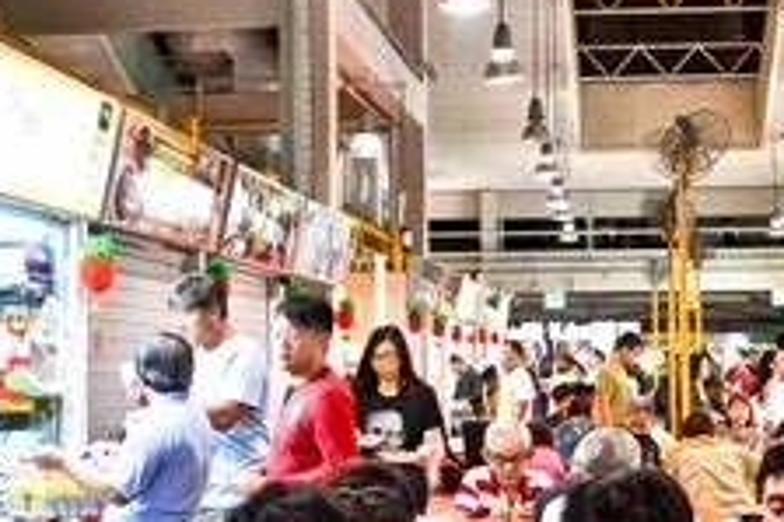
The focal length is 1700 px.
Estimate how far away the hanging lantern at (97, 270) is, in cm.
861.7
